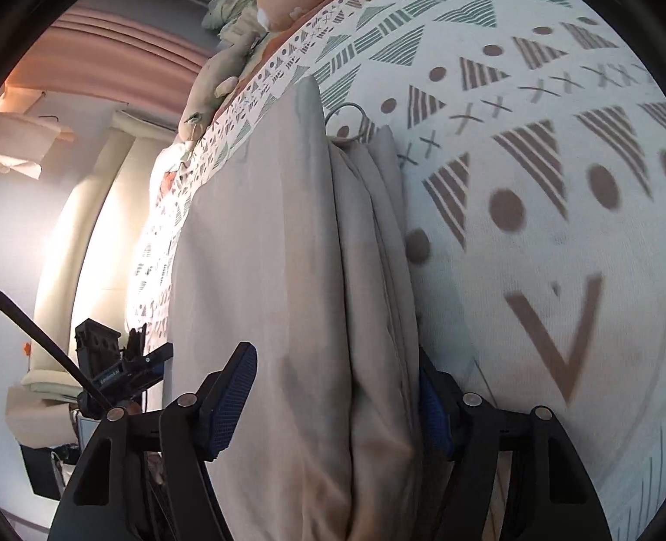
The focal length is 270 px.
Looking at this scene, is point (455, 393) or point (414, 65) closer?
point (455, 393)

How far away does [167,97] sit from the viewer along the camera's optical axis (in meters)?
1.123

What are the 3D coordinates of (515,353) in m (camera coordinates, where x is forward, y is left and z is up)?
(0.087, -0.073, -0.032)

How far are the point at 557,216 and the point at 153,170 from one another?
1.742 m

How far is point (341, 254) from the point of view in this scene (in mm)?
119

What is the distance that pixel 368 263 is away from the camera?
0.363ft

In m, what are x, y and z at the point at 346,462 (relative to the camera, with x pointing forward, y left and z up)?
(0.091, -0.005, -0.077)

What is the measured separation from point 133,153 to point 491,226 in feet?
6.367

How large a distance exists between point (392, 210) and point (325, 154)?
0.046 metres

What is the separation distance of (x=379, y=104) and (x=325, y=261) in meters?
0.154

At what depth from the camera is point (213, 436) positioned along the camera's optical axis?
2.63 inches

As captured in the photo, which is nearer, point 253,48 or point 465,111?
point 465,111

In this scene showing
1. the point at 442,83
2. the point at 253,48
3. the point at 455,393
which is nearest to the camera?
the point at 455,393

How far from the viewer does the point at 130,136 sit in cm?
128.8

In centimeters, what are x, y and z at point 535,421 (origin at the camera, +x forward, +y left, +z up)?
(5.8, -6.4, -4.7)

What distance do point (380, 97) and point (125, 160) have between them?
179.9cm

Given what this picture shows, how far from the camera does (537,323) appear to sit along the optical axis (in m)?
0.084

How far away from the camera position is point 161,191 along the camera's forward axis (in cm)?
111.1

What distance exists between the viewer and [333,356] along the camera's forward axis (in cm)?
10.4

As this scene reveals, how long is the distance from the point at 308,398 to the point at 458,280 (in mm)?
84

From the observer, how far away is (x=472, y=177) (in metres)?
0.121

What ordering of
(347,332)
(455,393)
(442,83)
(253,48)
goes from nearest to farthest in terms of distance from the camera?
1. (455,393)
2. (347,332)
3. (442,83)
4. (253,48)
